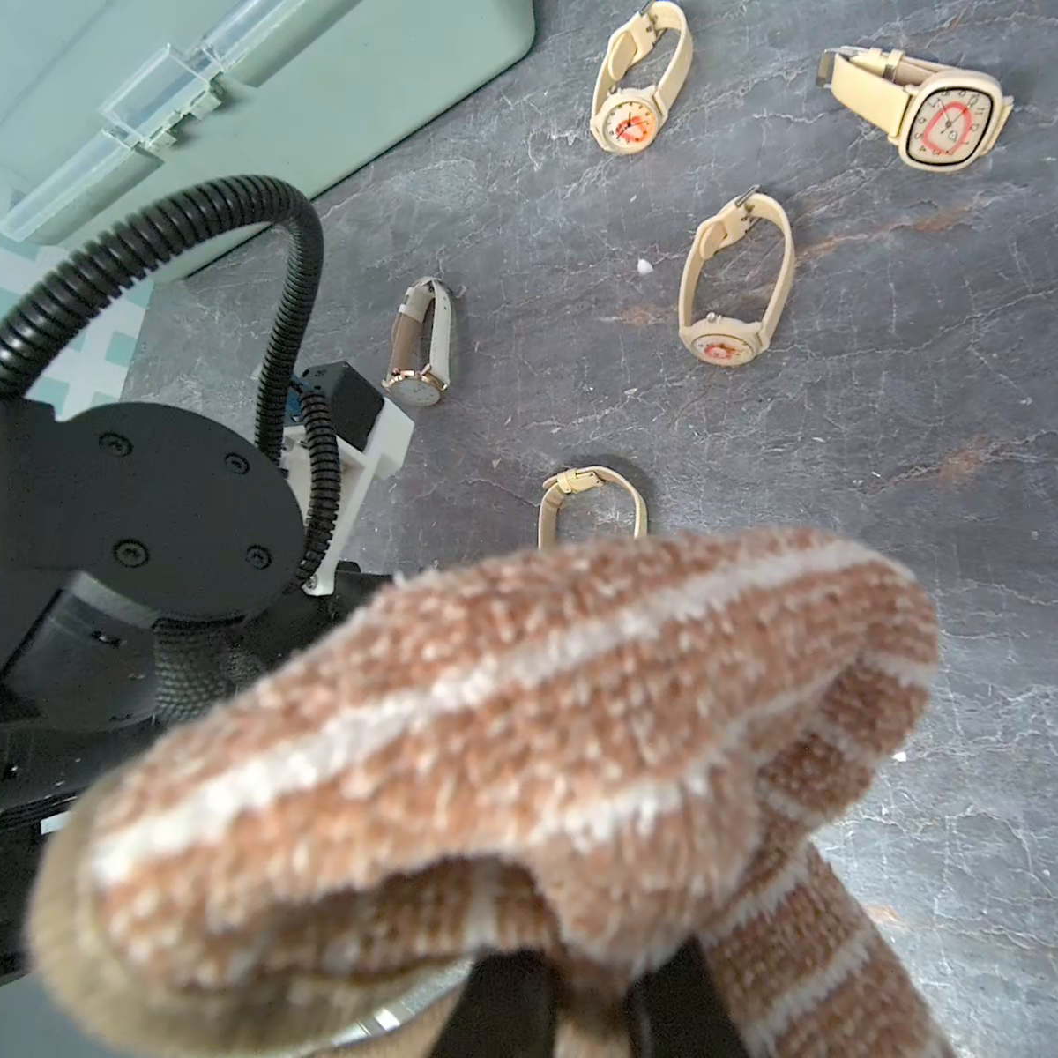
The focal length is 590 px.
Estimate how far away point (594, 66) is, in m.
0.357
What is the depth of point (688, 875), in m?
0.065
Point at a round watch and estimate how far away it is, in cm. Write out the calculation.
Pixel: (719, 339)
Edges: (710, 362), (763, 195)
Apparent size = √((763 - 710)² + (362 - 195)²) = 175 px
Physical size ≈ 8.0 cm
Distance = focal length · physical size / apparent size = 590 · 8.0 / 175 = 27.0 cm
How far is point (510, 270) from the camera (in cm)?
36.3
